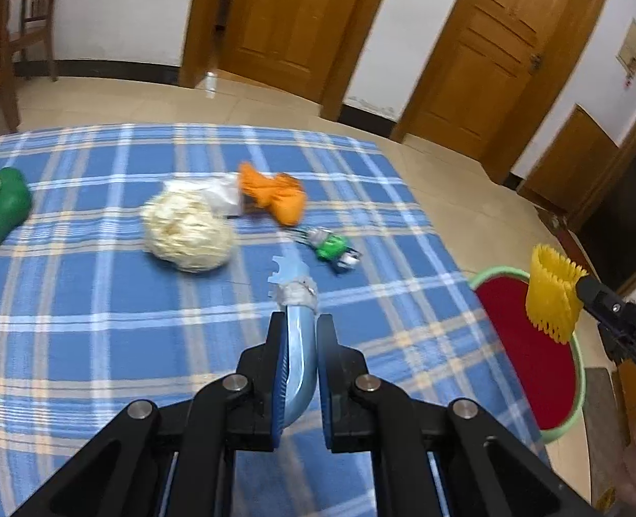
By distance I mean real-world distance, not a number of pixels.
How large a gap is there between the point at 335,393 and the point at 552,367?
1.550 feet

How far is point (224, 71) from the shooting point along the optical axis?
181.2 centimetres

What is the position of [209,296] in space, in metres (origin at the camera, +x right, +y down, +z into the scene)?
(-0.076, 0.027, 0.213)

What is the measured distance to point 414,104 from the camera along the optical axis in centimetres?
164.8

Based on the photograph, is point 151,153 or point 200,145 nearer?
point 151,153

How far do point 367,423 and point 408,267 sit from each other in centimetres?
23.9

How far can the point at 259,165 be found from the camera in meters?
0.325

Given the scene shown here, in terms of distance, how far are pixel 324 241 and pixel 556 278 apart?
0.621ft

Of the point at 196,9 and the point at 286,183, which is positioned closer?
the point at 286,183

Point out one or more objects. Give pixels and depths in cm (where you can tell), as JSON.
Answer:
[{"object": "orange wrapper", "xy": [277, 195], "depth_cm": 27.0}, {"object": "net", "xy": [551, 294]}, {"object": "white bag", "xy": [220, 193], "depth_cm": 24.5}, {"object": "small green toy keychain", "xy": [332, 248], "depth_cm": 25.8}, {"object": "bin", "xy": [522, 364], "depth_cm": 41.5}, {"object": "crumpled cream paper ball", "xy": [187, 229], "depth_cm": 19.5}]

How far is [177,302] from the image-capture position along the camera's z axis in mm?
201

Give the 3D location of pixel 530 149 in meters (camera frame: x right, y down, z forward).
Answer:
(1.552, -0.757, 1.788)

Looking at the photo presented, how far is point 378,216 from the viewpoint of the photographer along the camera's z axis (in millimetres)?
329

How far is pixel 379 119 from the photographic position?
1.721m

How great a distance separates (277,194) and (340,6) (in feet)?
5.783

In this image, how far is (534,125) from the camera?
1.623 m

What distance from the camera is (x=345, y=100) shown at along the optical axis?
1646 millimetres

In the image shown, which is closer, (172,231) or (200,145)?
(172,231)
